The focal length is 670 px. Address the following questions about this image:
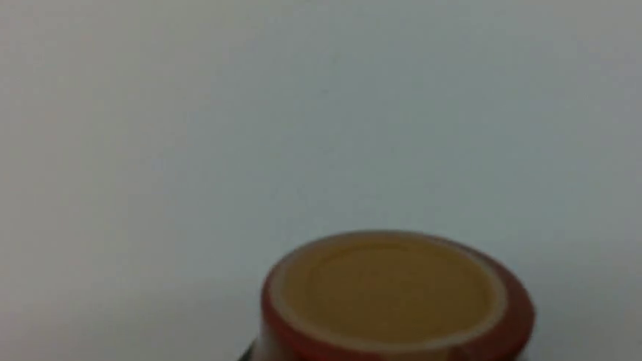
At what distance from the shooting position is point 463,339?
7.7 cm

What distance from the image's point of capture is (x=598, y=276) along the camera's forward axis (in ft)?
0.625

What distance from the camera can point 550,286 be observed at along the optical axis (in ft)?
0.615

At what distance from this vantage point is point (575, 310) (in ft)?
0.637

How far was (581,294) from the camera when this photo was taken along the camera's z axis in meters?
0.192

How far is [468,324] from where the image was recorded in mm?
79

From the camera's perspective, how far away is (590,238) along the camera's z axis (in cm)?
18.4

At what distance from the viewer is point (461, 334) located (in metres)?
0.078

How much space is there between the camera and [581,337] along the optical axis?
0.657 ft
